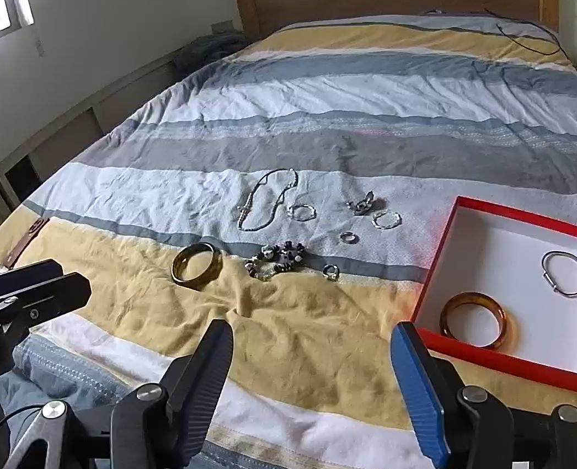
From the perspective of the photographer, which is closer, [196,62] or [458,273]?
[458,273]

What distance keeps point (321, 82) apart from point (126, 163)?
623 mm

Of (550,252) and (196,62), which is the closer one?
(550,252)

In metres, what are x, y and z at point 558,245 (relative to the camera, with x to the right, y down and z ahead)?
(0.352, 0.013, 0.343)

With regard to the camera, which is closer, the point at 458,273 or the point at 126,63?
the point at 458,273

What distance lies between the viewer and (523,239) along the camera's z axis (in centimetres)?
36.8

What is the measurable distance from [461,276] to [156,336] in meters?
0.369

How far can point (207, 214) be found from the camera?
0.549 m

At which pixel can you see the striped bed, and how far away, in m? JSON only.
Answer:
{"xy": [359, 128], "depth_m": 0.675}

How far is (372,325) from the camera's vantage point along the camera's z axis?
343 mm

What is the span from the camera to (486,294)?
32.2 centimetres

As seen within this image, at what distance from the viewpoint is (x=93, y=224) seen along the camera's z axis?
23.95 inches

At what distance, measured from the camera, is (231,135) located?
79.0cm

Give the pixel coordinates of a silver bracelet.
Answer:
(565,273)

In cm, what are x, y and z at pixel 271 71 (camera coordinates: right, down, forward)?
(-7.4, -64.2, 123.5)

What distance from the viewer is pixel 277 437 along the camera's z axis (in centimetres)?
26.3

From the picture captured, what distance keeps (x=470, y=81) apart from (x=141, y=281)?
3.250ft

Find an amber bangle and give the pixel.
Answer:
[478,318]

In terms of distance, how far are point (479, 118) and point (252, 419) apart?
718mm

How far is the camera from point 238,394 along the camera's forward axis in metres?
0.303
